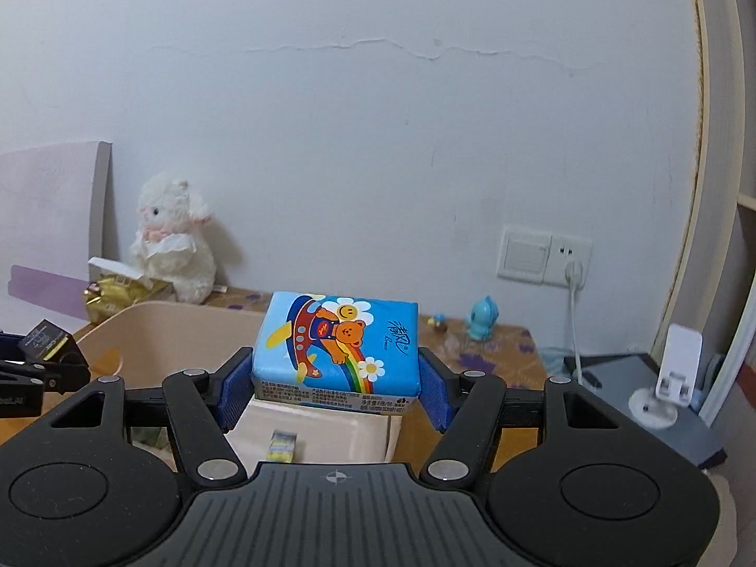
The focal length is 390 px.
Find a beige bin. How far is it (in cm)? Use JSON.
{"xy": [156, 338], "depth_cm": 41.9}
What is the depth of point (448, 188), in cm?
61.5
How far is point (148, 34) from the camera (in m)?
0.616
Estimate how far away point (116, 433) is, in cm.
6.2
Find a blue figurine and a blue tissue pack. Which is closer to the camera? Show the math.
Blue figurine: pixel (484, 313), depth ≈ 58.8 cm
Blue tissue pack: pixel (322, 350), depth ≈ 12.8 cm
Compare the depths: 12.8 < 58.8
Answer: blue tissue pack
